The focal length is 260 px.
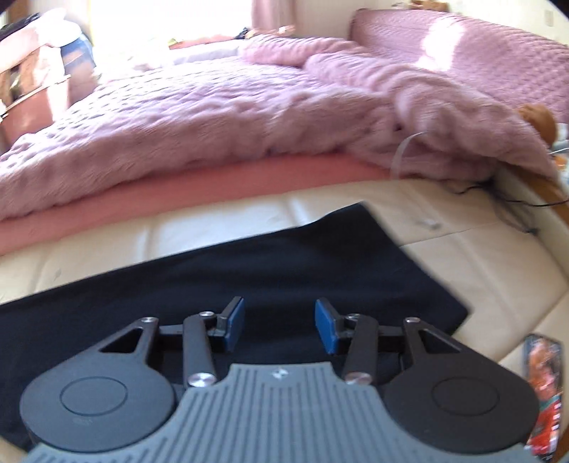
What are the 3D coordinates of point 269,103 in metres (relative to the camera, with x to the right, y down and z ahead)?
(-0.024, -0.239, 0.425)

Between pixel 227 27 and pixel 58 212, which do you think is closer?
pixel 58 212

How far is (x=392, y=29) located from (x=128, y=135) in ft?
5.636

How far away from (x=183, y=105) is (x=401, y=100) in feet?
1.309

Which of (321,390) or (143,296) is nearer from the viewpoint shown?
(321,390)

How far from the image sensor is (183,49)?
157.1 cm

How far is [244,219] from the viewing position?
0.338 metres

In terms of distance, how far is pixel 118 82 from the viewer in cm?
125.5

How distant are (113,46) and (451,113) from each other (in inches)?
91.64

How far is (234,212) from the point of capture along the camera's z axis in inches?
13.83

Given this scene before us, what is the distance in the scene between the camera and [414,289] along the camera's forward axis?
0.216 metres

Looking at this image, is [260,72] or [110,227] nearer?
[110,227]

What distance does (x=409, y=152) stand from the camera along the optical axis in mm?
385

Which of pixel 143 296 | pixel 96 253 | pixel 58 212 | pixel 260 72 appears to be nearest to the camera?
pixel 143 296

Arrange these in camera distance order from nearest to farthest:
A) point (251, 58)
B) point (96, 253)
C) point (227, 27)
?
point (96, 253)
point (251, 58)
point (227, 27)

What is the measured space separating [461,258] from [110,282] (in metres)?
0.404

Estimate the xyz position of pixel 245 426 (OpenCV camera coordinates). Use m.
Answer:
(-0.007, 0.035, 0.040)

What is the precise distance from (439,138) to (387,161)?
0.331 feet

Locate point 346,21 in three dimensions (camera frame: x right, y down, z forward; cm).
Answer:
(50.7, -173.0, 153.4)

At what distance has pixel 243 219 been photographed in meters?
0.338

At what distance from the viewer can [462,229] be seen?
0.302 m

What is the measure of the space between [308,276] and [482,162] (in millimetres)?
376

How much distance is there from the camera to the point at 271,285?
9.15 inches
